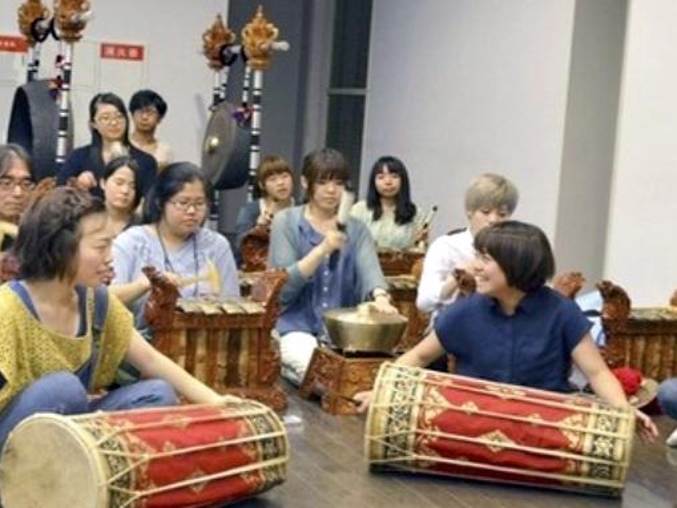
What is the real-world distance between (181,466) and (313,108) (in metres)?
7.90

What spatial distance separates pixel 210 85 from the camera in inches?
352

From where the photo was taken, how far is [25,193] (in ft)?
13.7

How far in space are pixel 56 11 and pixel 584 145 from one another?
290 centimetres

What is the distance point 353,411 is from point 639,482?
107cm

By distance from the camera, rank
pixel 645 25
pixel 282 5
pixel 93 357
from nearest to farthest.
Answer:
pixel 93 357, pixel 645 25, pixel 282 5

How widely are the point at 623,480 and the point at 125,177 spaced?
82.9 inches

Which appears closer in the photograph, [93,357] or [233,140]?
[93,357]

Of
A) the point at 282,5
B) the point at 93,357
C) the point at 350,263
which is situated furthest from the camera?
the point at 282,5

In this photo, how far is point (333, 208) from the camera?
5.18m

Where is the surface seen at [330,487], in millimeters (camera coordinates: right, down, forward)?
(-21, 622, 3818)

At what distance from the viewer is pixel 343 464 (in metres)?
4.06

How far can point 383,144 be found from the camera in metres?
9.40

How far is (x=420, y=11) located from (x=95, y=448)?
6.19 metres

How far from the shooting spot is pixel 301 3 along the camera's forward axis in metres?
11.4

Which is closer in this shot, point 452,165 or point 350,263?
point 350,263

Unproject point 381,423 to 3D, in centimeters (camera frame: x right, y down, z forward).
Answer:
(11, 45, 377)

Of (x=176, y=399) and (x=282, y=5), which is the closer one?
(x=176, y=399)

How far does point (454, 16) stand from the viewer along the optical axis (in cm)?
835

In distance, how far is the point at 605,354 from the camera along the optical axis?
16.7 feet

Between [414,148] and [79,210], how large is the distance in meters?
5.64

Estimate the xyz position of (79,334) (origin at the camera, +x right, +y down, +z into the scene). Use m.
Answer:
(-0.62, 0.19, 3.45)

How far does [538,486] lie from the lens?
3816 mm
